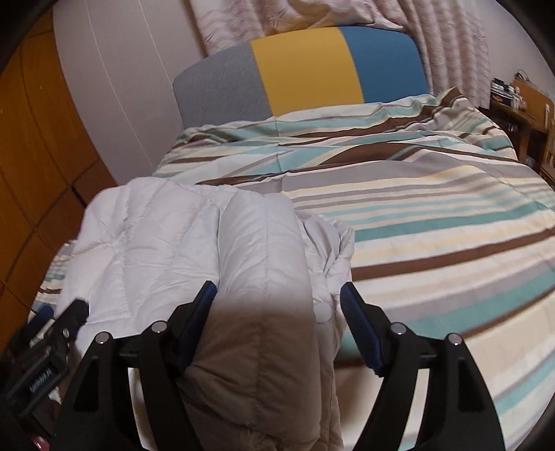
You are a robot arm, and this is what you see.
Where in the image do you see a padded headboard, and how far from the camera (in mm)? (305, 69), 654 millimeters
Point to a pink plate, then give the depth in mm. Not in the image
